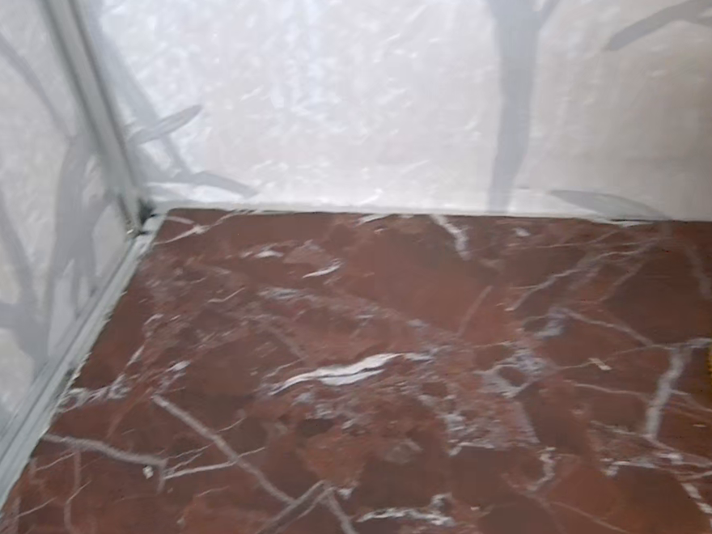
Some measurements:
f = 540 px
Prompt: Find the difference in distance from the camera, the spot at pixel [182, 289] versus the spot at pixel [616, 445].
Options: 12 cm | 24 cm
Response: 12 cm

Prompt: So how far away from us is the spot at pixel [662, 245] in this picture?
Options: 50 cm | 77 cm
Response: 50 cm

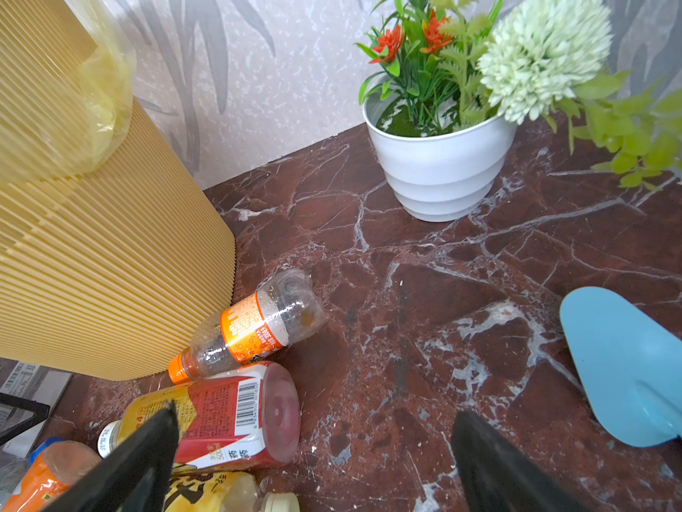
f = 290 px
Prompt: So how far away from us is the spot at pixel [202, 76] in this picture?
Options: 27 cm | 40 cm | 18 cm
Response: 40 cm

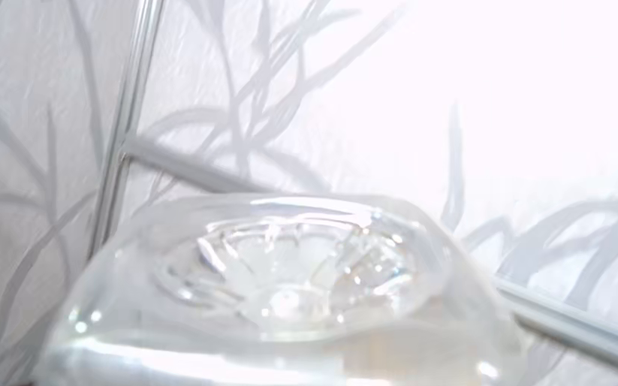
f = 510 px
Prompt: So how far away from us is the spot at pixel [487, 275] in this picture?
Options: 97 cm | 65 cm
Response: 65 cm

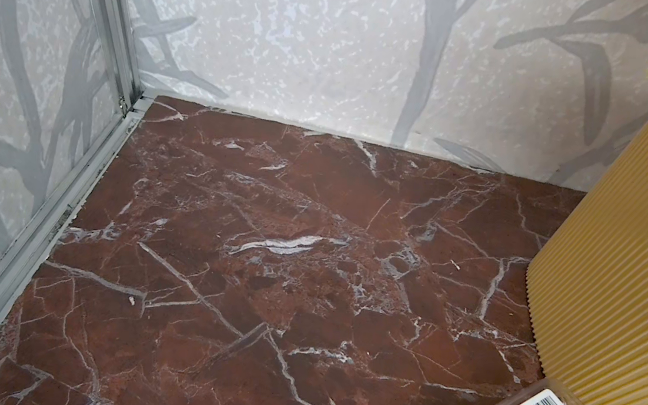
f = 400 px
Prompt: So how far away from us is the spot at pixel [79, 92] in this picture?
Options: 86 cm | 25 cm | 46 cm | 160 cm
Response: 46 cm

